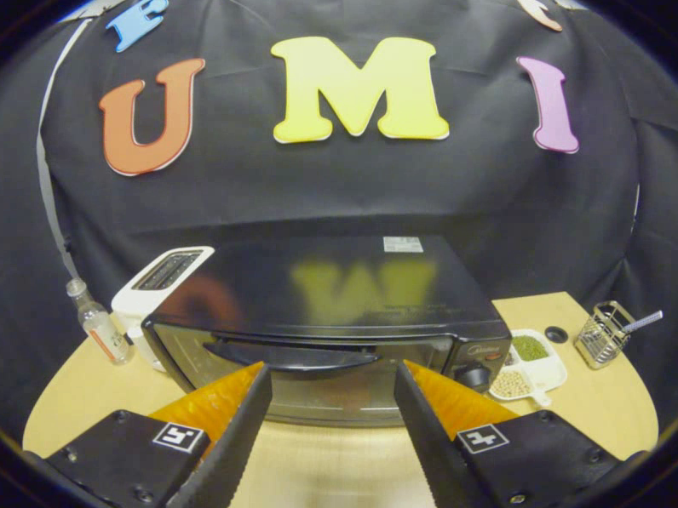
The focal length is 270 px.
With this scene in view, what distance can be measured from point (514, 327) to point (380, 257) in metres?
0.34

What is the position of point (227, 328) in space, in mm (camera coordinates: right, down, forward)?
(-91, 69, 204)

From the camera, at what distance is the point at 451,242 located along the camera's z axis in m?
0.57

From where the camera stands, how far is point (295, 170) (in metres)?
0.53

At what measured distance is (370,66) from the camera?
1.440 ft

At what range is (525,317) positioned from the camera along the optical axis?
447 mm

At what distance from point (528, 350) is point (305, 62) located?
2.510 ft

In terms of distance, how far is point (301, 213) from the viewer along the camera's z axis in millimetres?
555

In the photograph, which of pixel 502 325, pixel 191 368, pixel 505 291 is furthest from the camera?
pixel 505 291

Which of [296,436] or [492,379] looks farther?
[296,436]

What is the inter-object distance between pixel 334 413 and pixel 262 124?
0.58 meters

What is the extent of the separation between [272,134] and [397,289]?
0.44 meters

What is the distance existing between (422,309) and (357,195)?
37.4cm

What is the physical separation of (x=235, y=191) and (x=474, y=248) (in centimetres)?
54.8

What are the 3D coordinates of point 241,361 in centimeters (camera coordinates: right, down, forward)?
(-7.2, 9.1, 17.9)

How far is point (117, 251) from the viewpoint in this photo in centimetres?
55.4

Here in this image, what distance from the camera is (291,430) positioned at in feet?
0.91

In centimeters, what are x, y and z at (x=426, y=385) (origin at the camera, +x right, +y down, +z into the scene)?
(4.2, 7.2, 11.2)

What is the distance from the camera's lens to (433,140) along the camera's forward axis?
19.53 inches

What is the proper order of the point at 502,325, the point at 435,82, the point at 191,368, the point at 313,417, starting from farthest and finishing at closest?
the point at 435,82 > the point at 313,417 > the point at 191,368 > the point at 502,325

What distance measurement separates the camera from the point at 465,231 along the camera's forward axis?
0.56m

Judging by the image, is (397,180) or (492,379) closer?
(492,379)

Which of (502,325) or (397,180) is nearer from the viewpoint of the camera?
(502,325)
